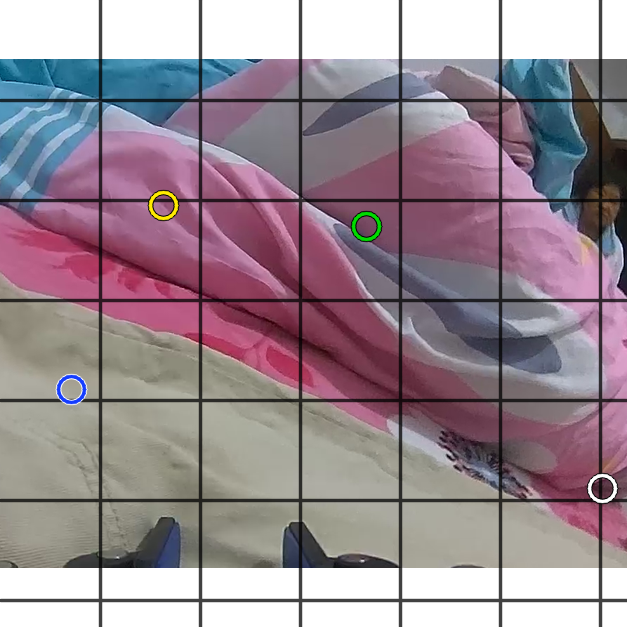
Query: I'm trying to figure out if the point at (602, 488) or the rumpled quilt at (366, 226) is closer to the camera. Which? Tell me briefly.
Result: Looks like the rumpled quilt at (366, 226).
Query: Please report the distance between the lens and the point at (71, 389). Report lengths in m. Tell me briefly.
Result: It's roughly 0.181m from the lens.
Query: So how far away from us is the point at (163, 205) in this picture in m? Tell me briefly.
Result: I'd say 0.428m.
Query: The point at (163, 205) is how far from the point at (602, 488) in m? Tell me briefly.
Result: Approximately 0.880m.
